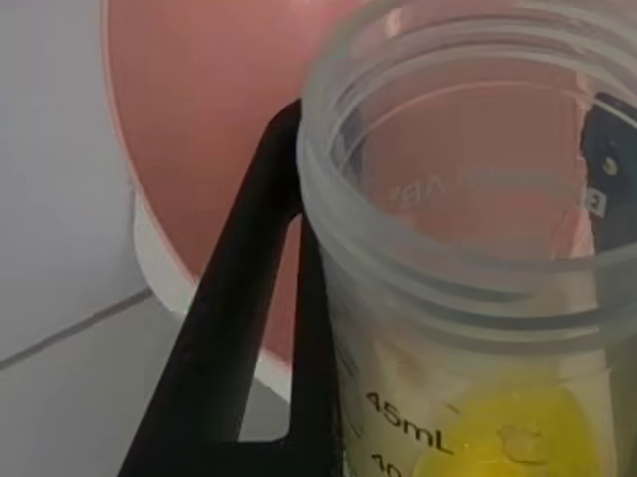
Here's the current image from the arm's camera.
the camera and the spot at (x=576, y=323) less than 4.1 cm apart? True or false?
false

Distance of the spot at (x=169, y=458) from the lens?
7.9 cm

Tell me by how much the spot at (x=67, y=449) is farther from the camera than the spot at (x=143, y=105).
19.1 cm

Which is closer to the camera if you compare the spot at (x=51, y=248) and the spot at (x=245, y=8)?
the spot at (x=245, y=8)

